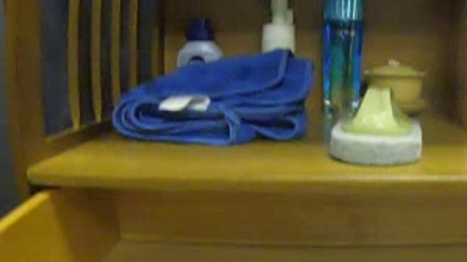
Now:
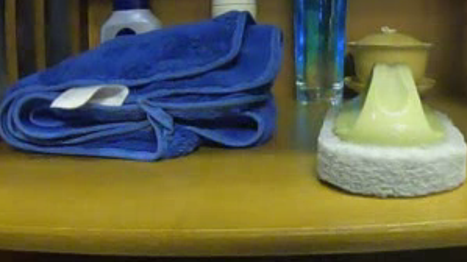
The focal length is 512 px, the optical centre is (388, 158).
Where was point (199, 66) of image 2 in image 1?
[257, 86]
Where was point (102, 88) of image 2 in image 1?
[193, 97]
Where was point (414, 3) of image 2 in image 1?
[414, 40]
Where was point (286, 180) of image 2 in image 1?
[311, 156]
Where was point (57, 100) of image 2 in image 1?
[161, 104]
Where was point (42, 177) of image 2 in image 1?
[149, 151]
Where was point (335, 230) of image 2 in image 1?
[340, 178]
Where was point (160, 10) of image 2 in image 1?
[222, 42]
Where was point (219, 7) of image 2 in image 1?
[267, 43]
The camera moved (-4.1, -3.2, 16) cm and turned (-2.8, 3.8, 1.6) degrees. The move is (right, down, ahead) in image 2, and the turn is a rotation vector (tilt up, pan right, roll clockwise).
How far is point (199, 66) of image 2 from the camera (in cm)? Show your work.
In image 1: (257, 86)
Lens distortion: too large to triangulate
Depth by eye ~ 30.5 cm
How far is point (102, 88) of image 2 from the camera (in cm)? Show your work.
In image 1: (193, 97)
Lens distortion: too large to triangulate
Depth by eye ~ 27.1 cm
